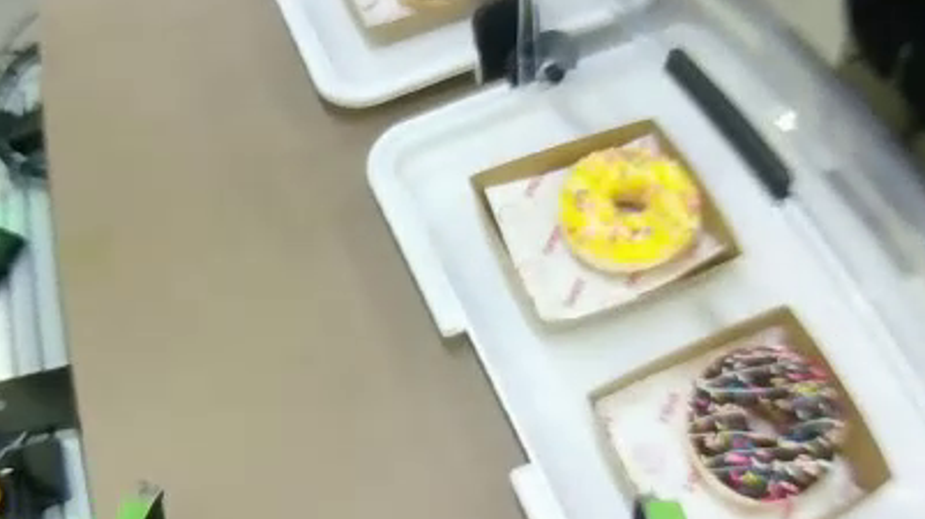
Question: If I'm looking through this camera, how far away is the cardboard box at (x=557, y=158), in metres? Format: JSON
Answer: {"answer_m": 0.569}

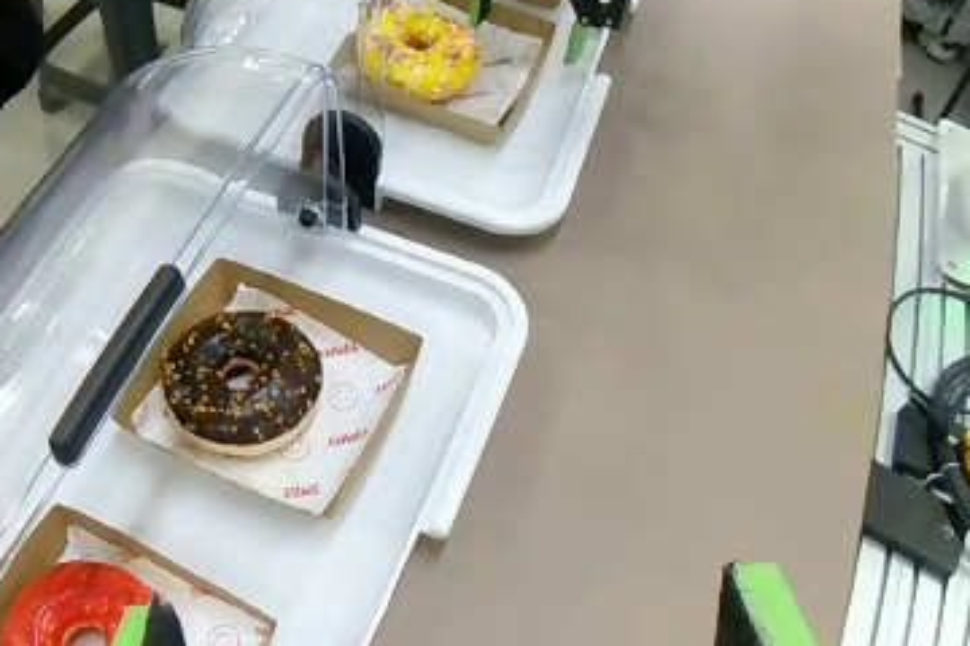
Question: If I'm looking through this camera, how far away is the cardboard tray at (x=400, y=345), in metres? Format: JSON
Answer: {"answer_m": 0.592}

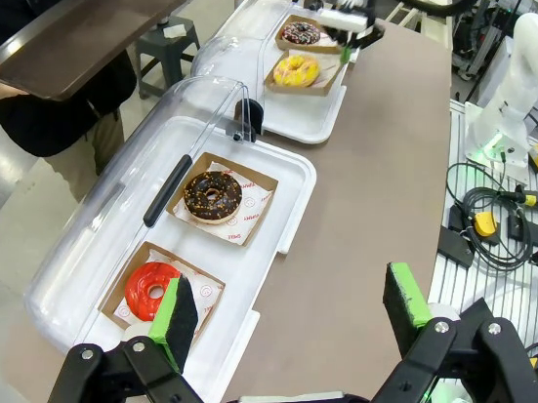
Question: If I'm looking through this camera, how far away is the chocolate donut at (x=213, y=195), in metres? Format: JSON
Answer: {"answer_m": 0.565}

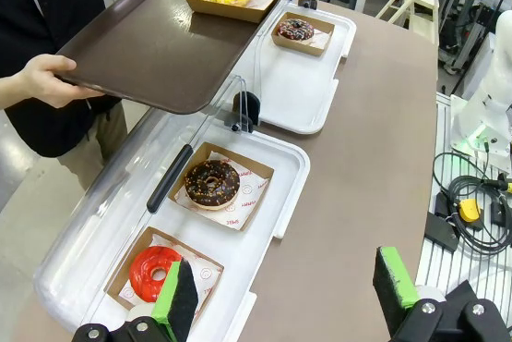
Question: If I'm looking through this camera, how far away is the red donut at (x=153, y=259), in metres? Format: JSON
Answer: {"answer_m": 0.483}

